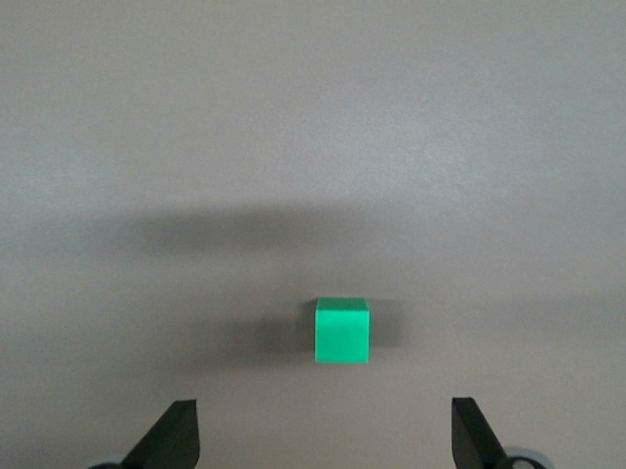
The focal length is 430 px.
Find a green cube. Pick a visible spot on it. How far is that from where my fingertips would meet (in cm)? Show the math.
Where the fingertips would meet: pixel (325, 406), depth ≈ 16.4 cm
Green cube: pixel (342, 316), depth ≈ 28.4 cm
Ahead = object depth - fingertip depth = 28.4 - 16.4 = 12.0 cm
Right of the fingertips ≈ 0.3 cm
Down from the fingertips ≈ -1.5 cm
Total distance = √(ahead² + right² + down²) = √(12.0² + 0.3² + (-1.5)²) = 12.1 cm
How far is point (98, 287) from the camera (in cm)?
30.8
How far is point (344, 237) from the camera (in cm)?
30.8
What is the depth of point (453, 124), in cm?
29.8
